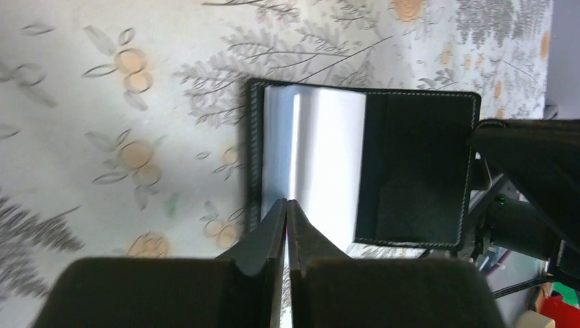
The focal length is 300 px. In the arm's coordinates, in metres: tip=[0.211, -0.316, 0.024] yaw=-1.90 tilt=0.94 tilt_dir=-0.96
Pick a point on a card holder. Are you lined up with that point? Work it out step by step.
Card holder: at (419, 122)
Going straight down, the gripper lands at: (266, 196)
Error right in the image ≈ 0.088 m
Error up in the image ≈ 0.040 m
Image right, in the arm's axes = (cos(yaw), sin(yaw)) = (cos(-1.90), sin(-1.90)) = (-0.323, -0.946)
Image up, in the arm's axes = (-sin(yaw), cos(yaw)) = (0.946, -0.323)
Move = error right × image right + error up × image up = 0.088 × (-0.323, -0.946) + 0.040 × (0.946, -0.323) = (0.009, -0.096) m
New position = tip + move = (0.211, -0.316) + (0.009, -0.096) = (0.220, -0.412) m
Distance to move = √(0.009² + (-0.096)²) = 0.096 m
Lined up (within 0.02 m)? 0.096 ≥ 0.02, so no
